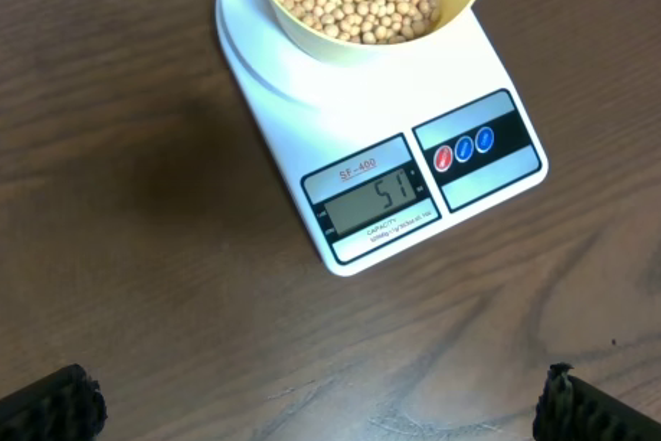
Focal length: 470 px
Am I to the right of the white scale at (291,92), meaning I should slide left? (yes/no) Yes.
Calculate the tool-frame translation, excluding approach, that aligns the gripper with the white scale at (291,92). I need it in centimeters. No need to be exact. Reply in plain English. To line the gripper up with the white scale at (291,92) in its own frame, it should move 2 cm to the left and 3 cm up.
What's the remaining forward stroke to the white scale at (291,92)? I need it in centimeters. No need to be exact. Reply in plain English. In the gripper's forward direction, the gap from the tips to the white scale at (291,92) measures 20 cm.
